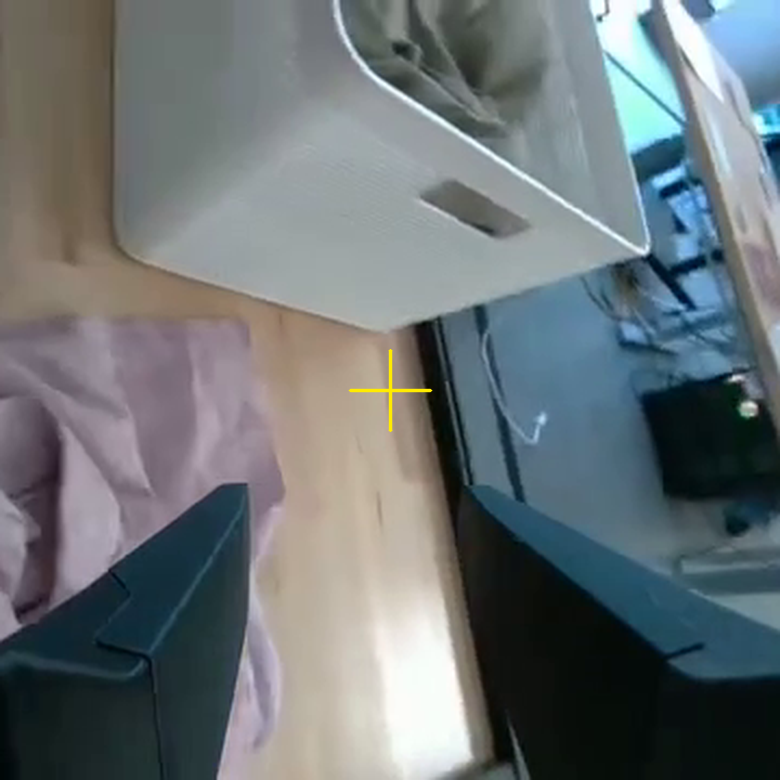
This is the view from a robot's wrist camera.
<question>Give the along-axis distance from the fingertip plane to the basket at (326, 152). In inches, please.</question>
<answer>9.9 inches</answer>
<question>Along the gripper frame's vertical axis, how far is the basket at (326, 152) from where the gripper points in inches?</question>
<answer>up 1.8 inches</answer>
